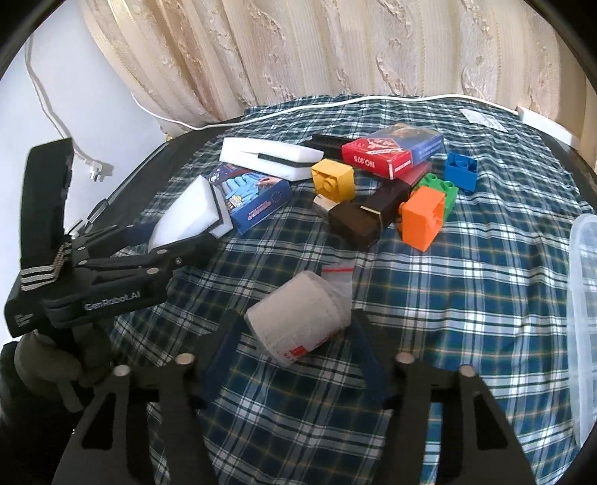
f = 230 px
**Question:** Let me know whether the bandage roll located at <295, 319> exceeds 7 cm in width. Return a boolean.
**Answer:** false

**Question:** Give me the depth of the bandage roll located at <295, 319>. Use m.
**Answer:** about 0.101 m

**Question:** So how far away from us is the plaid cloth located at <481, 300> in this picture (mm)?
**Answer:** about 105 mm

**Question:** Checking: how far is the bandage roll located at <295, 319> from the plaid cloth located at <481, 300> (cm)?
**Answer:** about 11.6 cm

